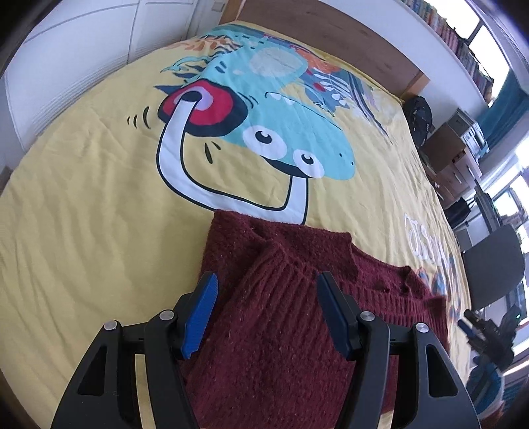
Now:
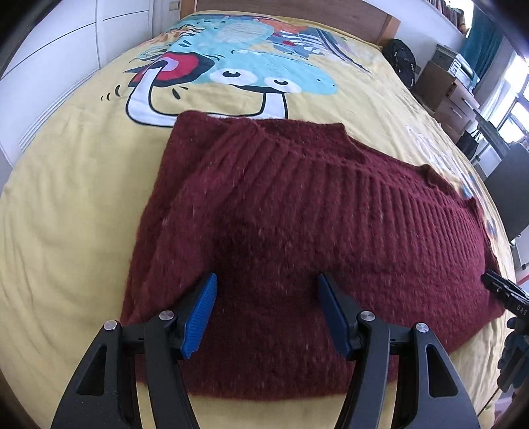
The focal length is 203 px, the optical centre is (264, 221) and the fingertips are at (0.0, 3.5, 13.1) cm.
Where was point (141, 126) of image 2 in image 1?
[171, 192]
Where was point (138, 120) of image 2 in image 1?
[169, 182]
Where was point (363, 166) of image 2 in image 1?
[354, 286]
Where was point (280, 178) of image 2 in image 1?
[294, 306]
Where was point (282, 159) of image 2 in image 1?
[297, 287]
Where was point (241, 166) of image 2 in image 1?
[268, 292]
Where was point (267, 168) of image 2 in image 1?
[286, 296]
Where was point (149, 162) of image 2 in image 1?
[182, 249]
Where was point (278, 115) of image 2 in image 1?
[300, 211]
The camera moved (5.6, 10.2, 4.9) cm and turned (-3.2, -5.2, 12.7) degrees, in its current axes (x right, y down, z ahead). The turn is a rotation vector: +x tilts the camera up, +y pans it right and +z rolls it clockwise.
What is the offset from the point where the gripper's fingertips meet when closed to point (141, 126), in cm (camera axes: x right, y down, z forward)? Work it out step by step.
Match in image 1: (171, 192)
Lens distortion: too large to triangulate
Estimated depth ~ 20.9 cm
Right of the camera ~ -16.3 cm
Down from the camera ~ -12.6 cm
From the fingertips = (right, down, depth) - fingertips = (-16.3, -12.6, 20.9) - (0.0, 3.5, 13.1) = (-16.3, -16.1, 7.8) cm
Between the fingers? no
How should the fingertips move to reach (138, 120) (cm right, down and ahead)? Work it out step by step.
Match in image 1: (169, 182)
Lens distortion: too large to triangulate
Estimated depth ~ 21.3 cm
Right of the camera ~ -17.4 cm
Down from the camera ~ -14.0 cm
From the fingertips = (right, down, depth) - fingertips = (-17.4, -14.0, 21.3) - (0.0, 3.5, 13.1) = (-17.4, -17.5, 8.2) cm
Between the fingers? no
